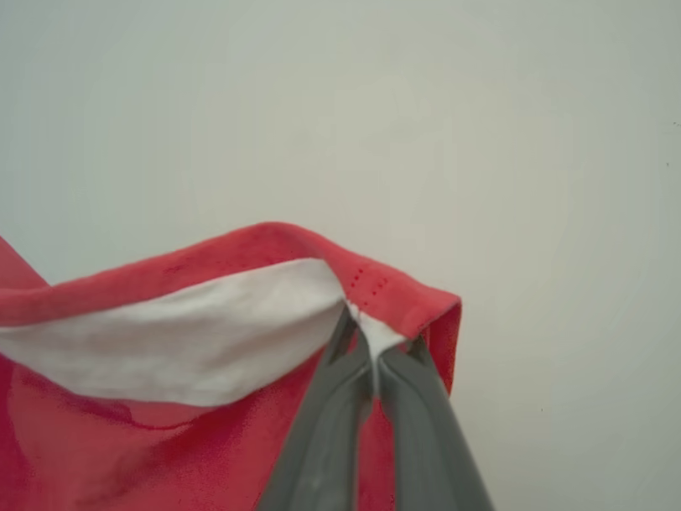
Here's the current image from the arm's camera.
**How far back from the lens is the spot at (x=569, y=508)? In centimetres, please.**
35.1 centimetres

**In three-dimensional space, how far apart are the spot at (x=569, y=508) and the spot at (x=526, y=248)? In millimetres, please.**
254 millimetres

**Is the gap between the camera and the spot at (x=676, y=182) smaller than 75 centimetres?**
yes

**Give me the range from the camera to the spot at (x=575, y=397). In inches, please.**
13.9 inches

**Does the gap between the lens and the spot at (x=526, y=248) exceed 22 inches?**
no

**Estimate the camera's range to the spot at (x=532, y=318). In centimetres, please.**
37.1 centimetres

